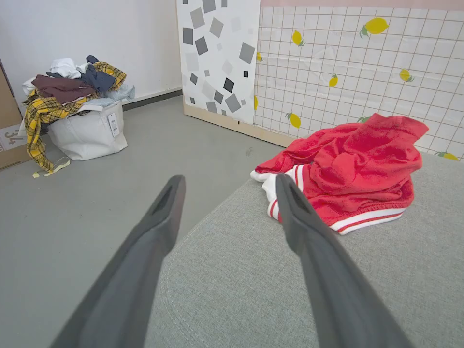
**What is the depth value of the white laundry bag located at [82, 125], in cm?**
Approx. 109.4 centimeters.

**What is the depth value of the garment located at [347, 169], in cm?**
Approx. 28.3 centimeters.

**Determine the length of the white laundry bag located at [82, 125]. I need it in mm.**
Approx. 342 millimeters.

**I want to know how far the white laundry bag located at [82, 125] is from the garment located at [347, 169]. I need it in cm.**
Approx. 115.0 centimeters.

